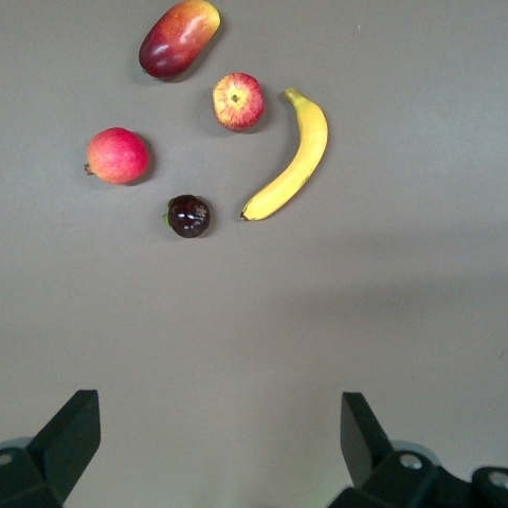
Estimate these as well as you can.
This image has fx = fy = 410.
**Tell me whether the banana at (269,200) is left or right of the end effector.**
Right.

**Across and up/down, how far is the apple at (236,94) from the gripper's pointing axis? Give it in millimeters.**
Left by 2 millimeters and up by 239 millimeters.

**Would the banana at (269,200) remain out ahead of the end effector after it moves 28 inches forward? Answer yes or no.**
No.

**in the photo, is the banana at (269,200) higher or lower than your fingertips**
Higher.

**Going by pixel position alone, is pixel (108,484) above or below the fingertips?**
Below.

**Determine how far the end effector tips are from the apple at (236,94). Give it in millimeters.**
450 millimeters.

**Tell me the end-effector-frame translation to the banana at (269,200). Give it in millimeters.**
Right by 42 millimeters, up by 106 millimeters and forward by 413 millimeters.

